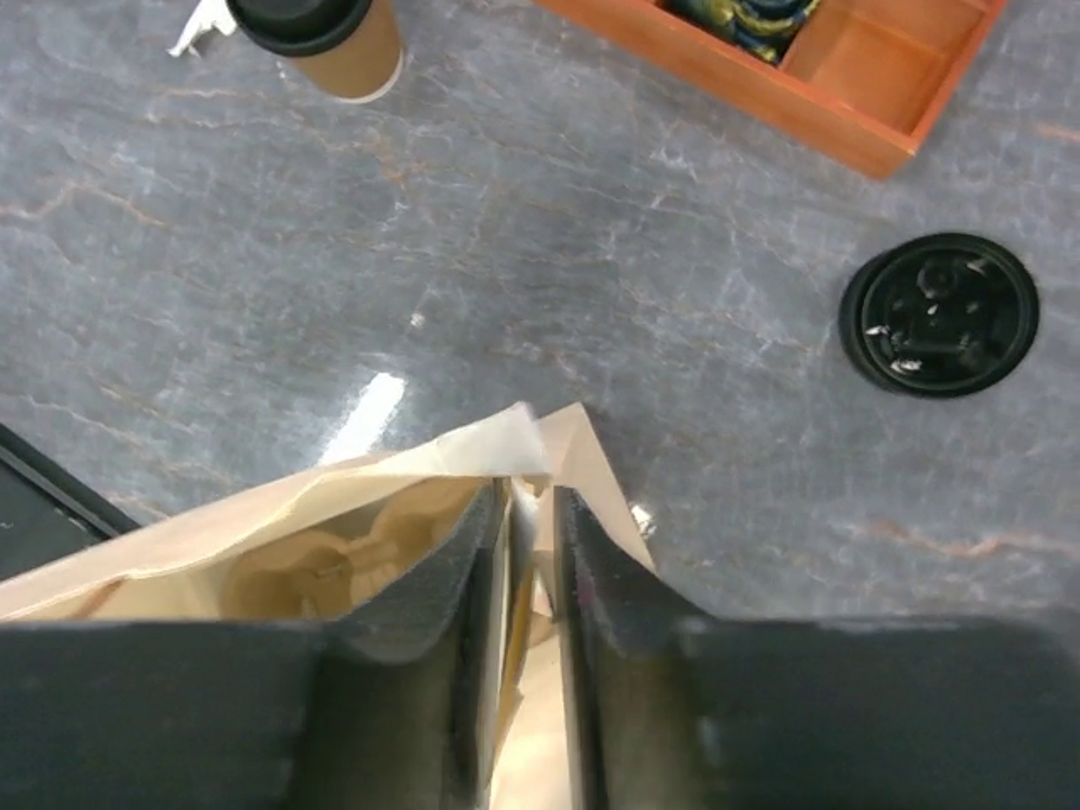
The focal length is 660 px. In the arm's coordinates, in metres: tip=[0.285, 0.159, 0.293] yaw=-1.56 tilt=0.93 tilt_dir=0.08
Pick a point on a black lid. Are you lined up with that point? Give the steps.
Black lid: at (939, 316)
Spot straight below the gripper: (573, 463)
Gap right in the image: about 0.206 m
Gap up in the image: about 0.082 m
Image right, in the arm's axes = (cos(yaw), sin(yaw)) = (cos(-1.56), sin(-1.56)) = (0.011, -1.000)
Image up, in the arm's axes = (-sin(yaw), cos(yaw)) = (1.000, 0.011)
Move = gap right * image right + gap up * image up = 0.206 * (0.011, -1.000) + 0.082 * (1.000, 0.011) = (0.084, -0.205) m
New position = tip + move = (0.285, 0.159) + (0.084, -0.205) = (0.369, -0.046) m
Length of the move = sqrt(0.084^2 + (-0.205)^2) = 0.222 m
Lined up (within 0.02 m)? 0.222 >= 0.02, so no
